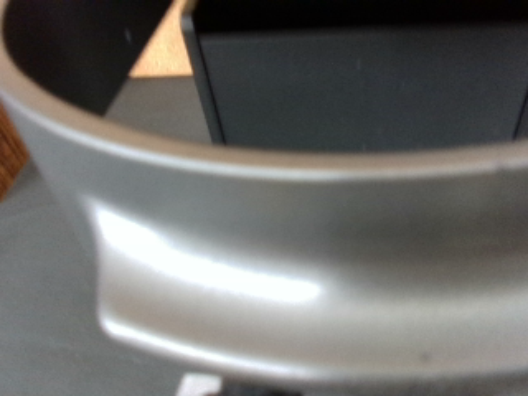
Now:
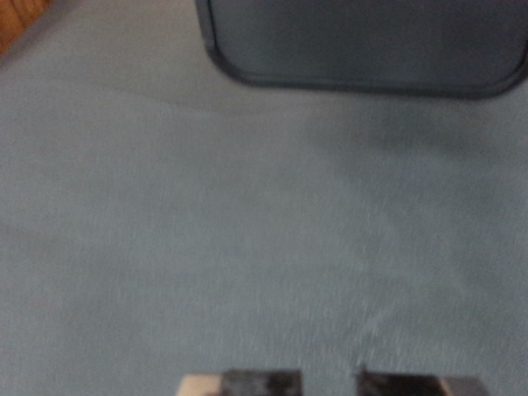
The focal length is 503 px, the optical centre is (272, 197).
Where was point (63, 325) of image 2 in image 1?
out of view
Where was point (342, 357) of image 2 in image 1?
out of view
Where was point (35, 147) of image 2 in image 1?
[81, 268]
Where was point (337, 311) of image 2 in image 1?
out of view
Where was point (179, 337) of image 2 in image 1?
out of view
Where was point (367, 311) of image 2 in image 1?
out of view
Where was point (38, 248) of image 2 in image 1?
[101, 369]
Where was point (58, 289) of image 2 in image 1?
out of view
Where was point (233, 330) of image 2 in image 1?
out of view
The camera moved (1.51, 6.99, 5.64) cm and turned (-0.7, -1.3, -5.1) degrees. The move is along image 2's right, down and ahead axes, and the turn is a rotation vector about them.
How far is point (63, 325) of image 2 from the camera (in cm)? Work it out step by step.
In image 1: out of view, so can't triangulate
Depth ≈ 24.8 cm
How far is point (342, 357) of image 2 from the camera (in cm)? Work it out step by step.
In image 1: out of view, so can't triangulate
Depth ≈ 21.9 cm
